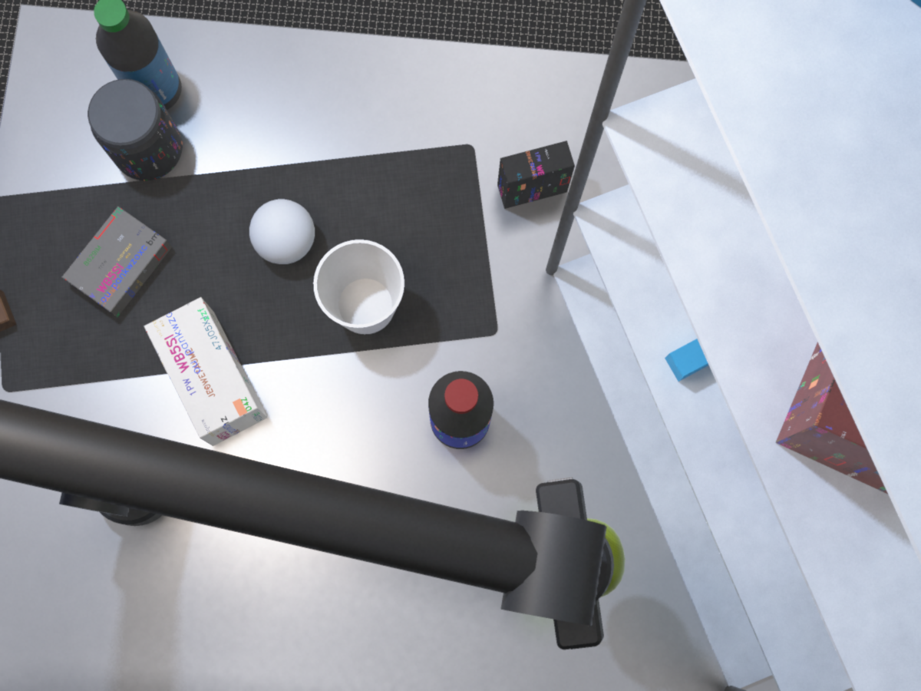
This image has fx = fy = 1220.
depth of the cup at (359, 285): 1.27 m.
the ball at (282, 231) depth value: 1.22 m.
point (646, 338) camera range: 1.05 m.
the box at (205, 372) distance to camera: 1.19 m.
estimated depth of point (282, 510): 0.76 m.
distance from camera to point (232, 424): 1.20 m.
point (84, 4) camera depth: 2.00 m.
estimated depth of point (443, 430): 1.14 m.
